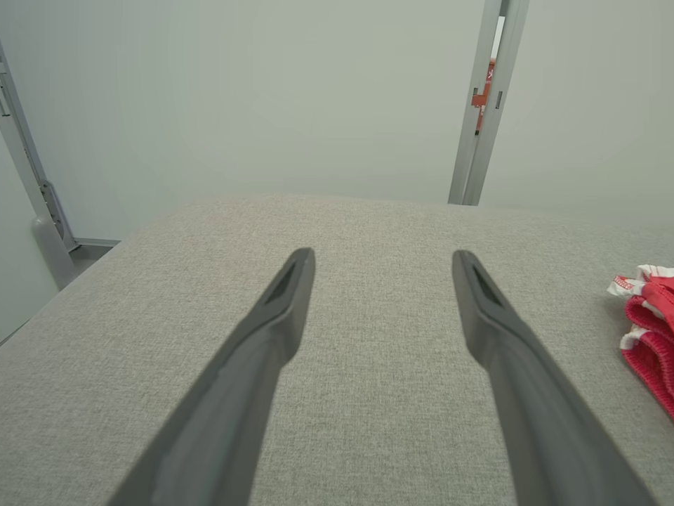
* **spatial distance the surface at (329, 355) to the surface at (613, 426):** 19.3 centimetres.
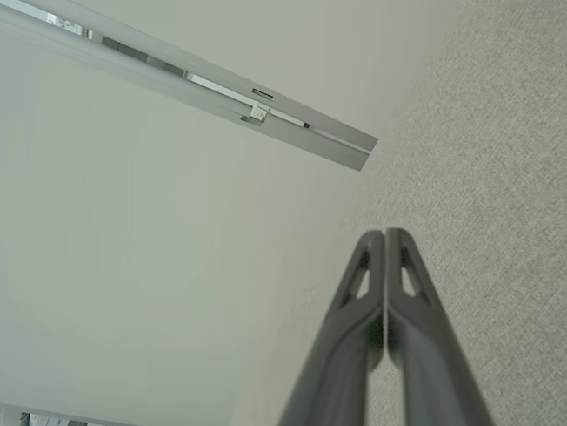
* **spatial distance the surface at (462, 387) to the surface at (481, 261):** 17.9 centimetres.
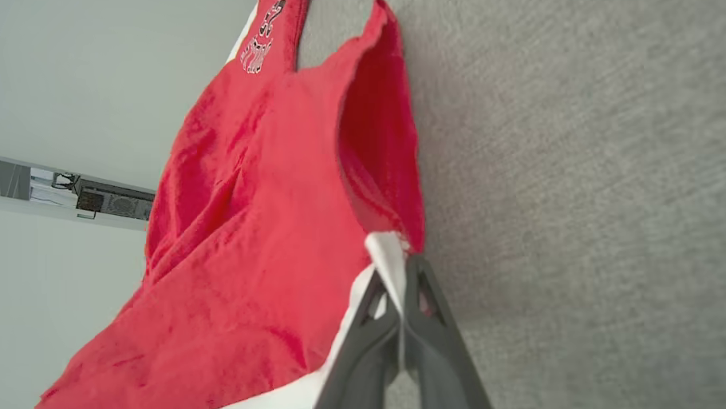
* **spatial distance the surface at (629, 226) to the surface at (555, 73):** 5.3 centimetres.
